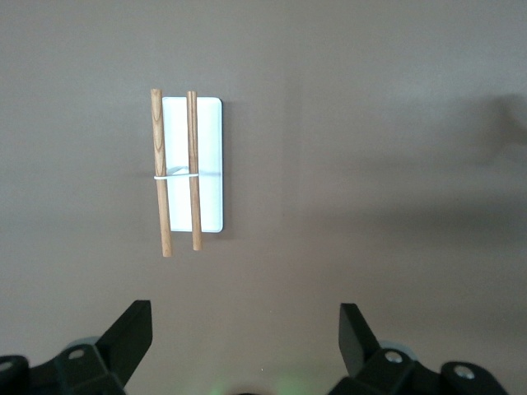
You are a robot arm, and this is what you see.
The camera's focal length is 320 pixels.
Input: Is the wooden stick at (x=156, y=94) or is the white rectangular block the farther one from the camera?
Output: The white rectangular block is the more distant one.
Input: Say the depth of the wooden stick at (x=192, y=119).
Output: Looks like 18.1in.
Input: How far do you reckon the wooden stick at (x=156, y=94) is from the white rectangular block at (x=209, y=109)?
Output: approx 5.3in
